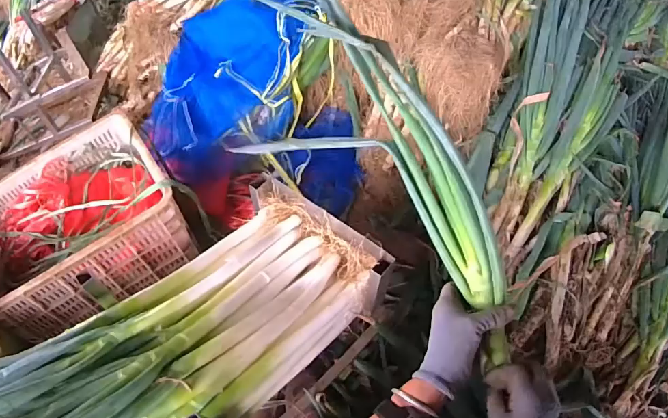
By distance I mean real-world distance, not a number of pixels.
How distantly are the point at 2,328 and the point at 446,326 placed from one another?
2.863ft

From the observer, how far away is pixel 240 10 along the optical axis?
3.386 feet

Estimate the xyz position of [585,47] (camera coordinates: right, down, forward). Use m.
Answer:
(0.727, -0.406, 0.965)

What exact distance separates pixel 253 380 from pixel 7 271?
2.470 feet

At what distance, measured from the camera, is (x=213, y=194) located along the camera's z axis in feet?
3.579

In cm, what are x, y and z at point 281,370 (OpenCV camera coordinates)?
(-7.3, 25.0, 61.3)

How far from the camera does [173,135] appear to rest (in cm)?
107.0

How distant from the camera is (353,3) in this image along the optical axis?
964mm

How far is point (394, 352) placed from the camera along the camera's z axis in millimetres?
782

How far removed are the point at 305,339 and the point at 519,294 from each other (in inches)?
18.57

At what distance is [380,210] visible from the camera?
42.98 inches

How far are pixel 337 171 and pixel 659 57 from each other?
1.249 metres

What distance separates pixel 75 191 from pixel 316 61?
0.715 meters

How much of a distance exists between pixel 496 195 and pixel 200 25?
94.5 cm

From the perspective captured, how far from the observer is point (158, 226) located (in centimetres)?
80.7

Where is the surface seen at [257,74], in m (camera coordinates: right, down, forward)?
(-0.193, -0.345, 1.030)

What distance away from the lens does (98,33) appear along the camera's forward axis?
1194mm

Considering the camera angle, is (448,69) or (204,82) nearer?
(448,69)

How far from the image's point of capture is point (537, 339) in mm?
772
